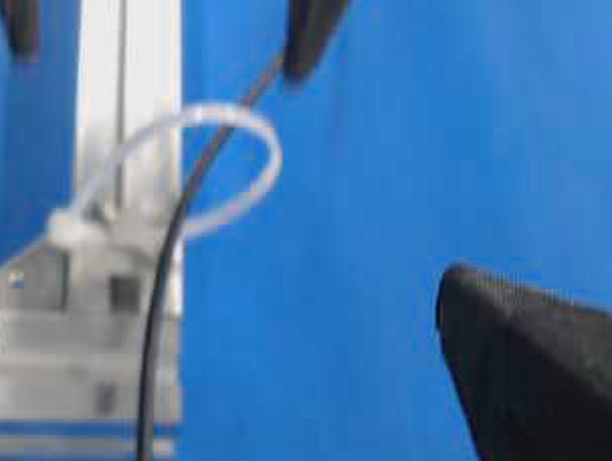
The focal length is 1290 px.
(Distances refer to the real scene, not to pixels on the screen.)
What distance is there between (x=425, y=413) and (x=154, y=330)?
0.278ft

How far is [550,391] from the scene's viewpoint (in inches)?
4.57

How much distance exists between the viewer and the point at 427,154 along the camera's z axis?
0.404m

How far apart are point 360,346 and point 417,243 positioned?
41mm

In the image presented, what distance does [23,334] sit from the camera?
0.308 metres

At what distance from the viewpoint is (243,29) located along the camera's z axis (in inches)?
16.65

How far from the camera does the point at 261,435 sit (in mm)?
335

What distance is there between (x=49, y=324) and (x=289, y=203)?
0.320 ft

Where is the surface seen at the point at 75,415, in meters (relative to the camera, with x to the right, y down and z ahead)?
(-0.054, 0.043, 0.299)

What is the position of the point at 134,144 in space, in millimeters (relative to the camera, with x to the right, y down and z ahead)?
(-38, -19, 286)

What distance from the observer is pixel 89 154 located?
0.345m

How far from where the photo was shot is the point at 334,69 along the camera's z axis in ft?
1.374

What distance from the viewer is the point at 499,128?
416 millimetres

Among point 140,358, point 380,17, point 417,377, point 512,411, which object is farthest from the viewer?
point 380,17

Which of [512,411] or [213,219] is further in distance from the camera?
[213,219]

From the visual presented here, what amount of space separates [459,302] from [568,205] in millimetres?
264

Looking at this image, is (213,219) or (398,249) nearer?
(213,219)

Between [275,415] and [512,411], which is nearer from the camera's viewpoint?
[512,411]

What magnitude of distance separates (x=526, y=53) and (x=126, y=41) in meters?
0.142

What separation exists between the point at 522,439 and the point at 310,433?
210mm

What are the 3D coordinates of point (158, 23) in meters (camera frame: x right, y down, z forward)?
(-0.044, -0.062, 0.382)

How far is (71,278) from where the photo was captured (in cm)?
32.0

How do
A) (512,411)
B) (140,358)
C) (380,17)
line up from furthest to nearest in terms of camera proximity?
(380,17)
(140,358)
(512,411)
